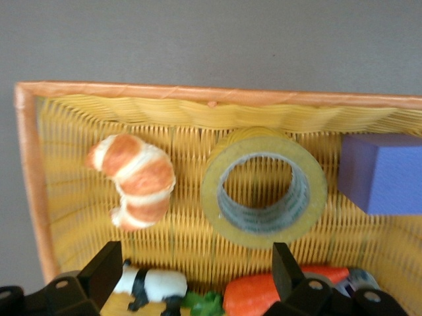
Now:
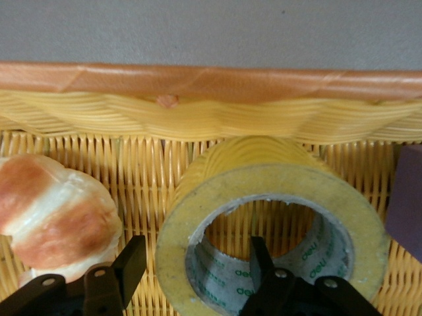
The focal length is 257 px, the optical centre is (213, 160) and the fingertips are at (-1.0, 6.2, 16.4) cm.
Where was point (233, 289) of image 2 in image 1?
[241, 218]
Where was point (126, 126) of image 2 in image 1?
[181, 119]
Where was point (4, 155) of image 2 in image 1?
[105, 135]
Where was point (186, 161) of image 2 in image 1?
[214, 142]
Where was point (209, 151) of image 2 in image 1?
[229, 135]
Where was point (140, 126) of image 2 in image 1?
[188, 119]
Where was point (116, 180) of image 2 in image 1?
[170, 153]
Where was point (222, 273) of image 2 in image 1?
[235, 211]
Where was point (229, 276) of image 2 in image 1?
[239, 213]
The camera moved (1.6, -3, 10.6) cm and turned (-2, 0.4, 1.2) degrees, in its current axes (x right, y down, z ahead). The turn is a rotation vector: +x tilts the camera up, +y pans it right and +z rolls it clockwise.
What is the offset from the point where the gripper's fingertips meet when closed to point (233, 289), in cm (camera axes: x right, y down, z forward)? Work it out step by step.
Match in image 1: (241, 218)
Lens distortion: small
Corrected for the turn = (241, 218) rotated by (2, -0.4, -1.2) degrees = (240, 208)
Shift in y = 208 − 289 = -81 px
Pixels from centre = 208 − 160 = 48 px
Depth = (focal length × move down − pixels from centre × move ahead) ÷ shift = (257 × (-3) − 48 × 10.6) ÷ (-81) = (-771 − 508.8) ÷ (-81) = -1279.8 ÷ (-81) = 15.8 cm
Right of the camera = (x − centre x) × depth ÷ focal length = (233 − 213) × 15.8 ÷ 257 = 1.2 cm
Down from the camera = (y − centre y) × depth ÷ focal length = (289 − 160) × 15.8 ÷ 257 = 7.9 cm
Offset = (right, down, depth) − fingertips = (1.2, 7.9, 15.8) − (-1.0, 6.2, 16.4) = (2.2, 1.7, -0.6) cm
Is that point where the fingertips would close? maybe
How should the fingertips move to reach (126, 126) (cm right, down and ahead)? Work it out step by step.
Match in image 1: (181, 119)
Lens distortion: small
Corrected for the turn = (181, 119) rotated by (2, -0.4, -1.2) degrees = (178, 110)
Shift in x = 178 − 126 = 52 px
Pixels from centre = 178 − 213 = -35 px
Depth = (focal length × move right − pixels from centre × move ahead) ÷ shift = (257 × 1.6 − (-35) × 10.6) ÷ 52 = (411.2 − (-371)) ÷ 52 = 782.2 ÷ 52 = 15.0 cm
Right of the camera = (x − centre x) × depth ÷ focal length = (126 − 213) × 15.0 ÷ 257 = -5.1 cm
Down from the camera = (y − centre y) × depth ÷ focal length = (126 − 160) × 15.0 ÷ 257 = -2.0 cm
Offset = (right, down, depth) − fingertips = (-5.1, -2.0, 15.0) − (-1.0, 6.2, 16.4) = (-4.1, -8.2, -1.4) cm
Is that point where the fingertips would close? no
